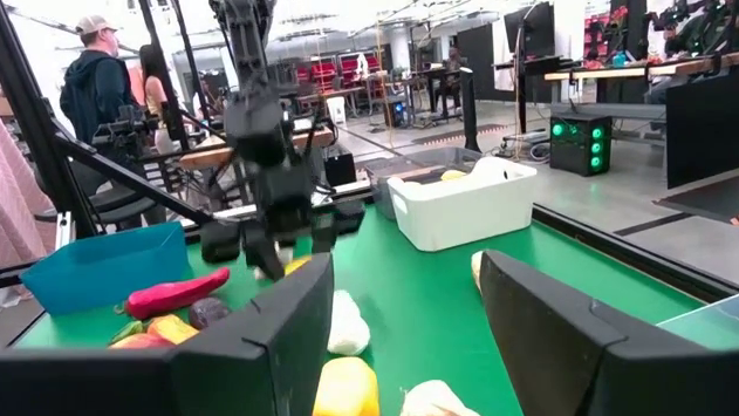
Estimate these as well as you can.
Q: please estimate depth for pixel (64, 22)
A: It's roughly 375.2 centimeters from the lens.
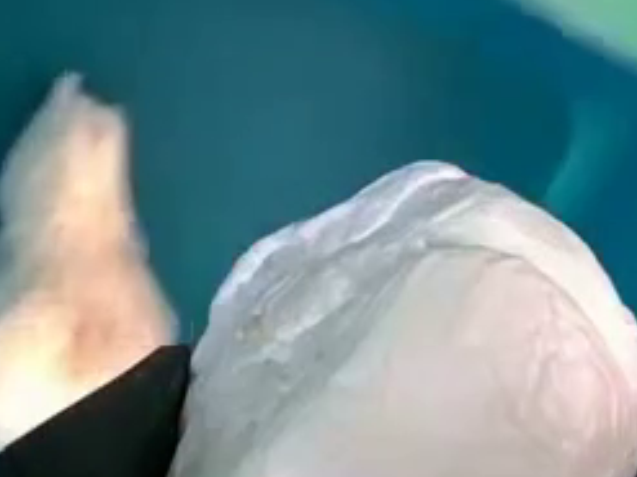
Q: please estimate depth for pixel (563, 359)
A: It's roughly 8.1 centimeters from the lens.
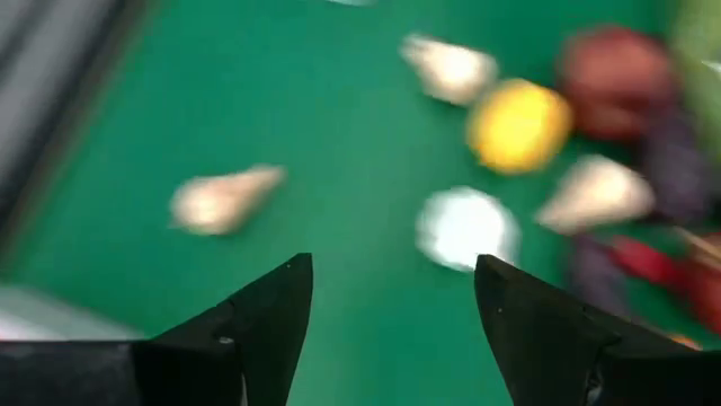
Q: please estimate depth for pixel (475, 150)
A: It's roughly 28.9 centimeters from the lens.
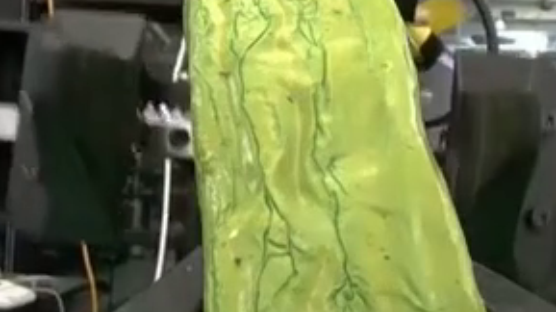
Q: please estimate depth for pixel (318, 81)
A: It's roughly 9.0 centimeters from the lens.
